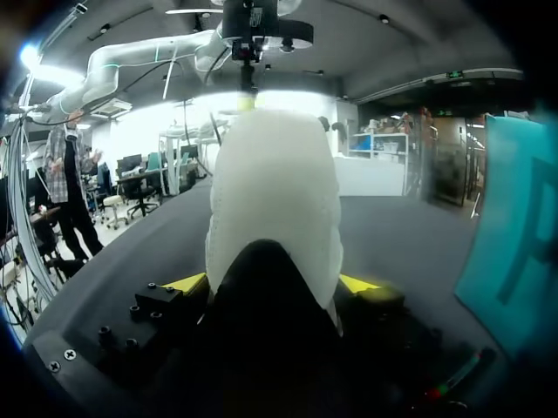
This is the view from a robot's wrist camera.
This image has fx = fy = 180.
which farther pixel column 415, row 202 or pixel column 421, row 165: pixel column 421, row 165
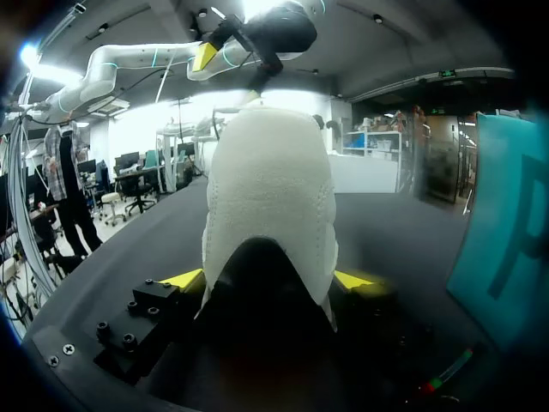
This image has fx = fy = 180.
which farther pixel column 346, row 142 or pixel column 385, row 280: pixel column 346, row 142
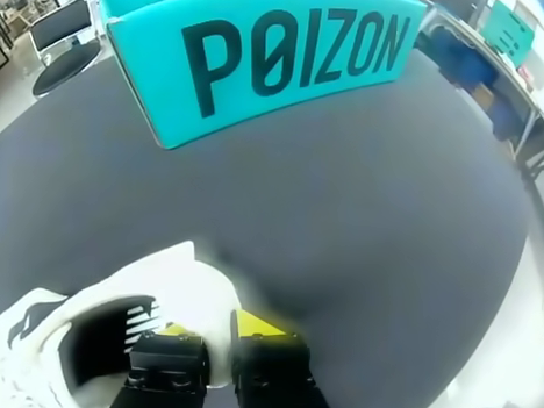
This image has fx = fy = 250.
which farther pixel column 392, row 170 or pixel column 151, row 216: pixel column 392, row 170
